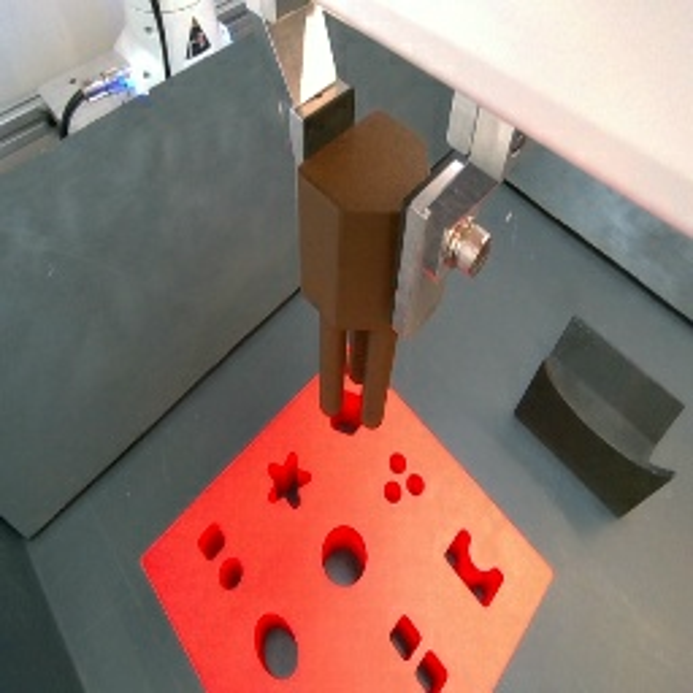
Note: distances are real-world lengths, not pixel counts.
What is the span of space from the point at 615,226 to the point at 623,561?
314mm

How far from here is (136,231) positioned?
0.404 m

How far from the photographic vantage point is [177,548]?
1.090 ft

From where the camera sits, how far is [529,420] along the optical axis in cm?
43.3

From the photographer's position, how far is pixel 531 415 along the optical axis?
42.7 cm

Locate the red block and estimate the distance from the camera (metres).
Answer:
[339, 556], 0.374 metres

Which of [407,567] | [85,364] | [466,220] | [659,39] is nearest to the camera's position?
[659,39]

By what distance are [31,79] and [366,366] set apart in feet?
2.499

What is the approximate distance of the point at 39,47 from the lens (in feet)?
2.135

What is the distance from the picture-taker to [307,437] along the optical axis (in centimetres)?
37.5

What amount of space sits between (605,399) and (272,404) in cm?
35.3

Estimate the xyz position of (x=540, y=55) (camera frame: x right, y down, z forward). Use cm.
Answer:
(3.3, -3.6, 6.9)

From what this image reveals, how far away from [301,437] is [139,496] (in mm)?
165

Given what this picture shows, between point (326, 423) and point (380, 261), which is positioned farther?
point (326, 423)

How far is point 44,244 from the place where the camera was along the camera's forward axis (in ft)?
1.201

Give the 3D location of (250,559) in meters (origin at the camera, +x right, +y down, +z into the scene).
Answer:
(-0.069, 0.123, 0.330)

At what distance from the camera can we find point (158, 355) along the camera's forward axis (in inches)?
16.62

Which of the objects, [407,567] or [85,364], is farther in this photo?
[85,364]
